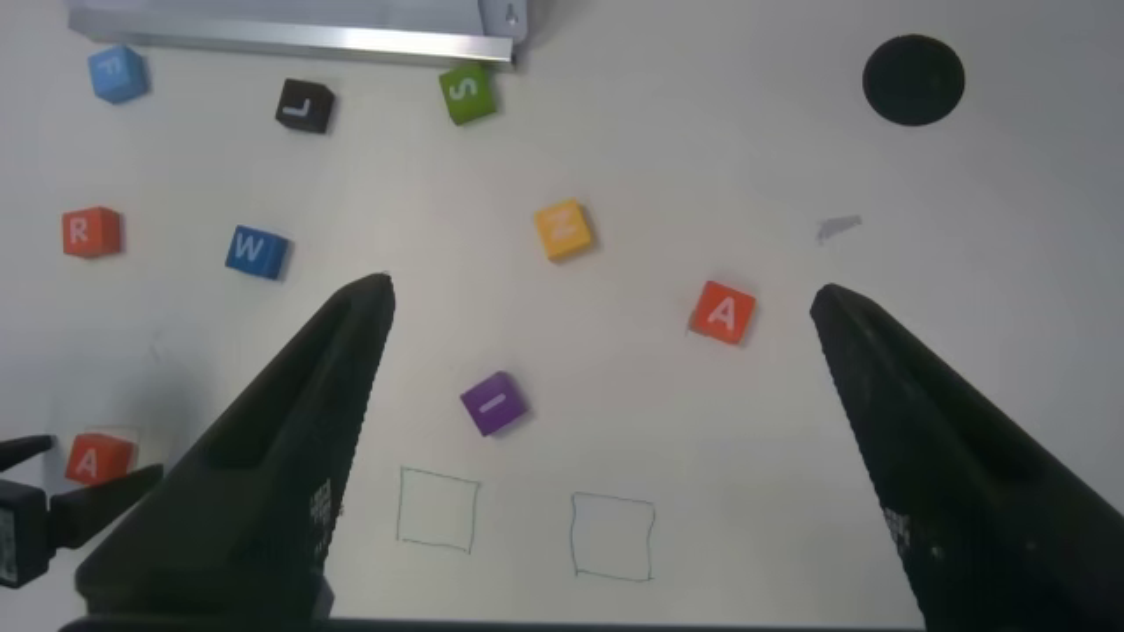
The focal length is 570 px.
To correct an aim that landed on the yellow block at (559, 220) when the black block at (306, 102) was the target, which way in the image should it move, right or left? left
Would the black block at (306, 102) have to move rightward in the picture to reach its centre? yes
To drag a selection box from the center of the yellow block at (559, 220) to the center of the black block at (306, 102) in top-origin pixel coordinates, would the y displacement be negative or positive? negative
